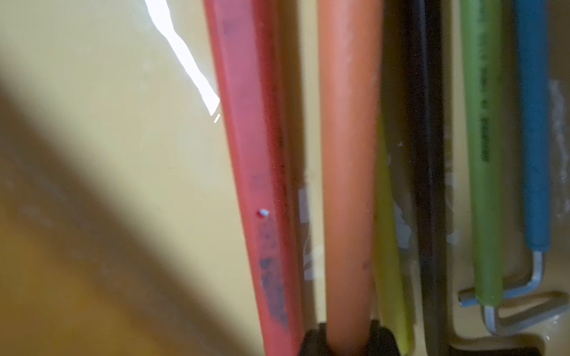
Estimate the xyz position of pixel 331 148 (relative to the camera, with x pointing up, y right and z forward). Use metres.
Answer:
(0.005, 0.008, 0.062)

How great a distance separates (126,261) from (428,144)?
96mm

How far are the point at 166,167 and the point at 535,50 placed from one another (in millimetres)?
93

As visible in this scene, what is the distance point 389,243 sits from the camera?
3.94 inches

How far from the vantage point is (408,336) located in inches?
4.77

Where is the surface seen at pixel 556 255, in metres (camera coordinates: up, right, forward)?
(-0.024, 0.088, 0.108)

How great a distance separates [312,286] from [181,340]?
5.7cm

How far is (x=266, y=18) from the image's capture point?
64 millimetres

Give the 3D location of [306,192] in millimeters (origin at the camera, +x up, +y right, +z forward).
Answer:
(-3, 6, 96)

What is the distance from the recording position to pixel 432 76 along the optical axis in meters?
0.073

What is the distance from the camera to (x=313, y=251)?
0.350 ft

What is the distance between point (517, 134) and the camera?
0.083m

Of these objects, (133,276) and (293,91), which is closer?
(293,91)

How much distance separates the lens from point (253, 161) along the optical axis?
0.079m

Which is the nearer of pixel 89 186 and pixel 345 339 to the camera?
pixel 345 339

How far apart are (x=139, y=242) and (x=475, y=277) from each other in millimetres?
102

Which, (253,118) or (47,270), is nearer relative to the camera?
(253,118)

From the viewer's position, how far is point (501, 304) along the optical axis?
0.119m

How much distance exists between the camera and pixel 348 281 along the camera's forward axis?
7.3cm

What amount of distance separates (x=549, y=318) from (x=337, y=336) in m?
0.094

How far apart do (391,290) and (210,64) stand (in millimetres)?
78
